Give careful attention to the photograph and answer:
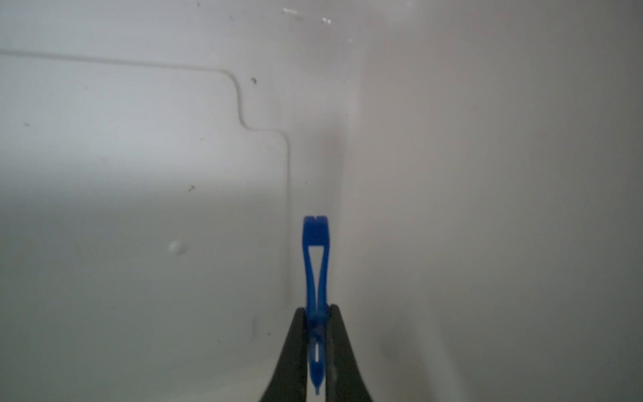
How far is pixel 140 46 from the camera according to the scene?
0.071m

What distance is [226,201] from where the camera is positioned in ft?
0.322

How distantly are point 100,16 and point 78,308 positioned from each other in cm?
10.4

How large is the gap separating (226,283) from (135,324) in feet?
0.140

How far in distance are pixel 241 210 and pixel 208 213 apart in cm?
1.4

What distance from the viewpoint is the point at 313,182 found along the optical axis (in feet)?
0.356

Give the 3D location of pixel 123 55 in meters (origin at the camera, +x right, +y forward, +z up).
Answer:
(-0.059, 0.070, 0.040)

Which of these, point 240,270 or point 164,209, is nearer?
point 164,209

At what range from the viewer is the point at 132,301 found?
10.1 centimetres

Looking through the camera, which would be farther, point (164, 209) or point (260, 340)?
point (260, 340)

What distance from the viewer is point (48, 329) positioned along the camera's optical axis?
9.3cm

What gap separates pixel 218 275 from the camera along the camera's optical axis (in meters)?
0.110

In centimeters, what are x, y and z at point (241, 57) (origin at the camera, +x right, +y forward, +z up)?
(-2.5, 8.1, 4.5)

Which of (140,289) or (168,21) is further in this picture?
(140,289)

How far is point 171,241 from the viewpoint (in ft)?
0.316

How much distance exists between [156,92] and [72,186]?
43 mm

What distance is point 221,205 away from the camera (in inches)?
3.86
